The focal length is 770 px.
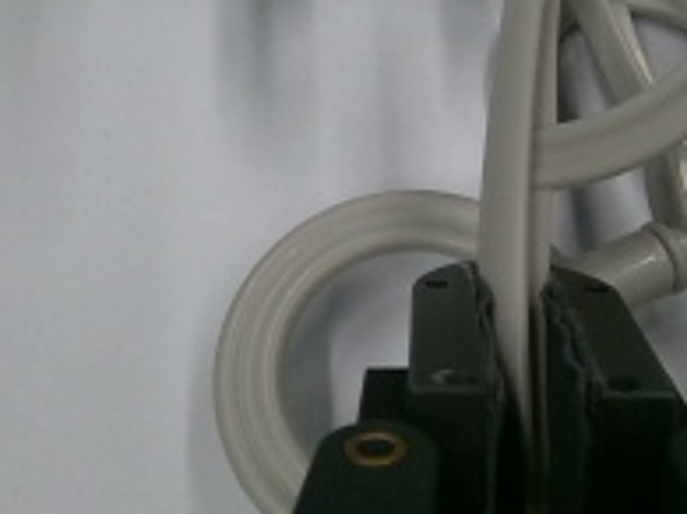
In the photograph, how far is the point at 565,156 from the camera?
10.2 centimetres

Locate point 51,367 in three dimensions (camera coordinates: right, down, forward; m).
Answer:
(-0.052, 0.020, 0.145)

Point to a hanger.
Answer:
(516,184)

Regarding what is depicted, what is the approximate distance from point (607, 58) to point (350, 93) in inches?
2.13

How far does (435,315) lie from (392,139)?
0.081 metres

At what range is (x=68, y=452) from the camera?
0.459 feet

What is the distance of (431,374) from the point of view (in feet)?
0.241

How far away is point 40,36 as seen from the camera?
17.0 centimetres

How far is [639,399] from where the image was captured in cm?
6.6

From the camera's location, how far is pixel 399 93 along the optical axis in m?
0.165

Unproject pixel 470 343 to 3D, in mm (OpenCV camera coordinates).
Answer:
(13, 9, 79)

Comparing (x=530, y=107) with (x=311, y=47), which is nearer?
(x=530, y=107)

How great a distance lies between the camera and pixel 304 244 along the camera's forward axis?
11.7 cm

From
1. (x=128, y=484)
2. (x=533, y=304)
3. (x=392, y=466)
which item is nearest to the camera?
(x=392, y=466)

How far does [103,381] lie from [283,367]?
0.046 m

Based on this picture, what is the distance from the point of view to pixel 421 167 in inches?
6.26

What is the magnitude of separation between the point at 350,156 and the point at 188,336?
49 mm

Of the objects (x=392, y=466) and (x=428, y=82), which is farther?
(x=428, y=82)
